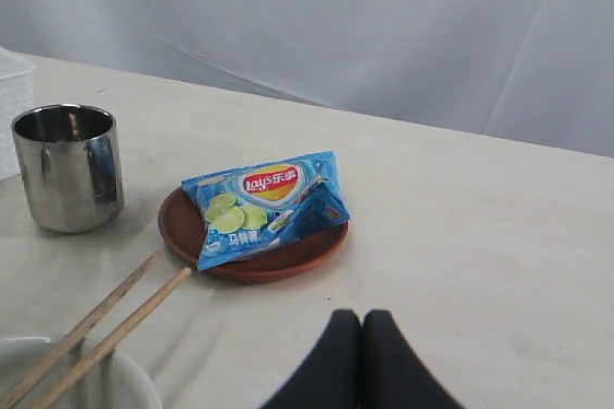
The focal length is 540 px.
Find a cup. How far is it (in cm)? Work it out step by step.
Position in the image: (65, 165)
Edges: (60, 105), (77, 233)
Apparent size = sqrt((77 - 60)^2 + (233 - 105)^2) = 129 px
Physical size ≈ 9.9 cm
Distance from the camera = focal length * physical size / apparent size = 540 * 9.9 / 129 = 41.4 cm
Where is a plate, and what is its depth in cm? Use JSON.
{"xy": [273, 263], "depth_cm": 40.8}
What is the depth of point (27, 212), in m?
0.430
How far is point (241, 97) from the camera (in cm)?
68.4
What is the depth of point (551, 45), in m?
0.823
